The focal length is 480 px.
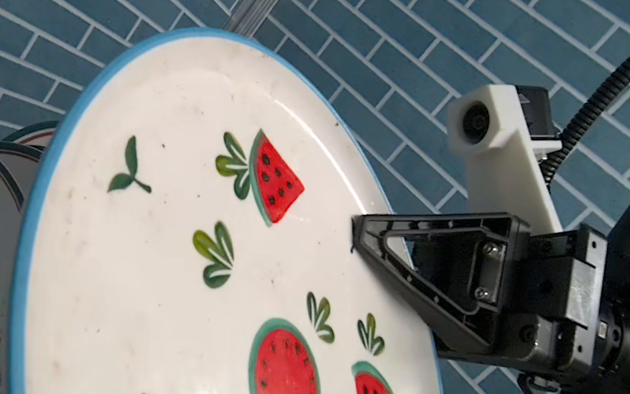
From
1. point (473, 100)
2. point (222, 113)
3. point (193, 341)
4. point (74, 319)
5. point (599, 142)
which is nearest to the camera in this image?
point (74, 319)

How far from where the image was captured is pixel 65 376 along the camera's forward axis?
0.261 feet

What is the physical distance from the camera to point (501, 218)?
0.790 feet

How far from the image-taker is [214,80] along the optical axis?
0.153 metres

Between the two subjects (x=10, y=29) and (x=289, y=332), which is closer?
(x=289, y=332)

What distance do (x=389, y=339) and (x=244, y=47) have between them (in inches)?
5.15

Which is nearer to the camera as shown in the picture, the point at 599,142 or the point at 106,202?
the point at 106,202

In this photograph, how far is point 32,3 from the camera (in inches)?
20.22

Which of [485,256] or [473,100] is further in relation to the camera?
[473,100]

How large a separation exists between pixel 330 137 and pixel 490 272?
0.098 metres

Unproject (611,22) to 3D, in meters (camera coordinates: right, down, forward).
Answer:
(0.351, -0.193, 0.684)

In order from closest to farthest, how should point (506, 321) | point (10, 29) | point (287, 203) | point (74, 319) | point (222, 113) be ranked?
point (74, 319)
point (222, 113)
point (287, 203)
point (506, 321)
point (10, 29)

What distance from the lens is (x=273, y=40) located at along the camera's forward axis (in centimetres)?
81.0

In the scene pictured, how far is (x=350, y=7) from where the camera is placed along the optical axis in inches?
30.63

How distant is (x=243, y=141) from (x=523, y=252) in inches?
5.85

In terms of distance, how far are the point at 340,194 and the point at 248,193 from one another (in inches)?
2.29

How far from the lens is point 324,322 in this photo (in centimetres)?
18.1

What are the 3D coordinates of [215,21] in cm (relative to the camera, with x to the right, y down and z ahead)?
(-16.7, -25.6, 77.9)

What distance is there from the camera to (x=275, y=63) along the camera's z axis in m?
0.178

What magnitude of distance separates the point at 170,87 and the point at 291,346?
8.7cm

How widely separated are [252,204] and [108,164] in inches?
2.37

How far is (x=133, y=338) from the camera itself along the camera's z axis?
0.339ft

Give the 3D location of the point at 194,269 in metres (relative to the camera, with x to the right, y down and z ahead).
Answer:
(-0.035, 0.019, 0.130)
